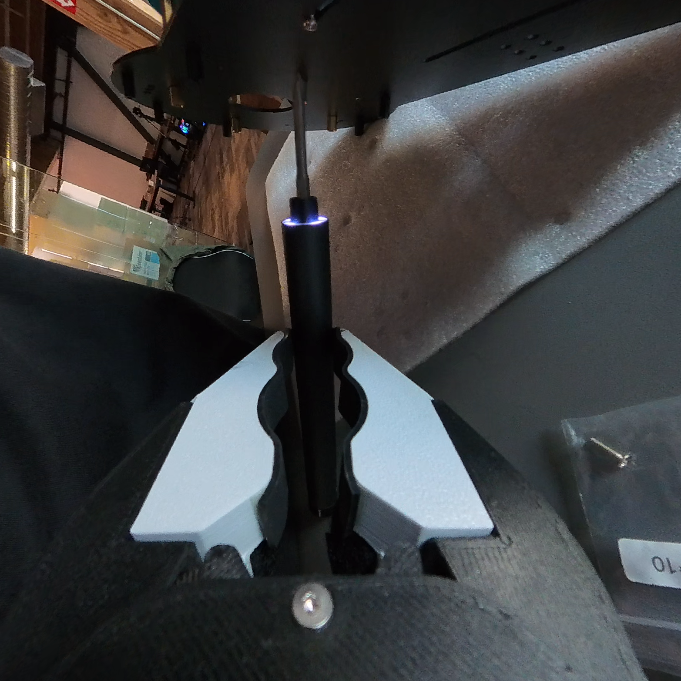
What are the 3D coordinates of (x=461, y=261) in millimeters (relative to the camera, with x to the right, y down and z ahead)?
(53, -34, 164)

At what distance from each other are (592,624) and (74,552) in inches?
3.27

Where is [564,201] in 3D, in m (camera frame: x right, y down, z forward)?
(0.080, -0.049, 0.135)

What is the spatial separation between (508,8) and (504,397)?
0.124m

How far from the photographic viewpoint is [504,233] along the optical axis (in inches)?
5.94

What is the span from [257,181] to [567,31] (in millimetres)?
375

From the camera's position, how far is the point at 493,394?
0.463 feet

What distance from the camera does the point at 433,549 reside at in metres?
0.061

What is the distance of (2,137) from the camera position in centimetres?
436.9

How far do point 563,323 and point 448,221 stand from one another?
0.075m

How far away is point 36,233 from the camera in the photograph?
2.737 metres

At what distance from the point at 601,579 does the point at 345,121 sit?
279 millimetres

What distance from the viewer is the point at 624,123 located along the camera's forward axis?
0.126 m

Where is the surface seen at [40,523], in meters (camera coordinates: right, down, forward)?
(-0.140, 0.086, 0.148)

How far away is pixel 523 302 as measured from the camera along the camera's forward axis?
141 millimetres

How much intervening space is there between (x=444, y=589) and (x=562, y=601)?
0.019 m

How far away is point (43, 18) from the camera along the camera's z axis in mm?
4424

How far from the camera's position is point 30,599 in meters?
0.049
